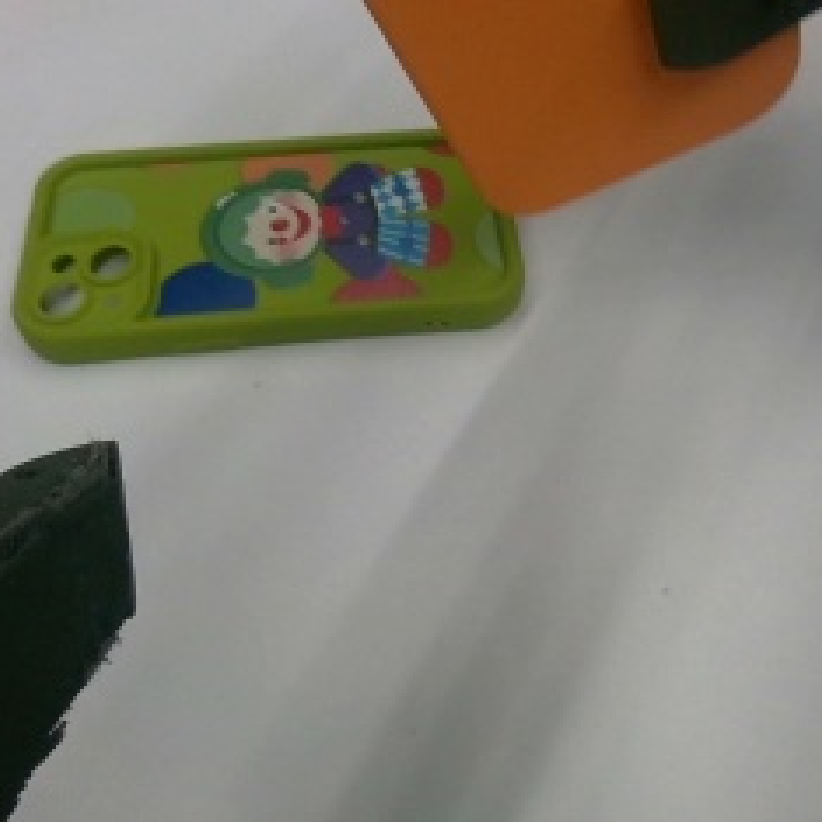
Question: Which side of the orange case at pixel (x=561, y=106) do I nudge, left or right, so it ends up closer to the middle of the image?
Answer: right

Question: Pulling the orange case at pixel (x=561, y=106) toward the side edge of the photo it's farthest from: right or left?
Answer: left

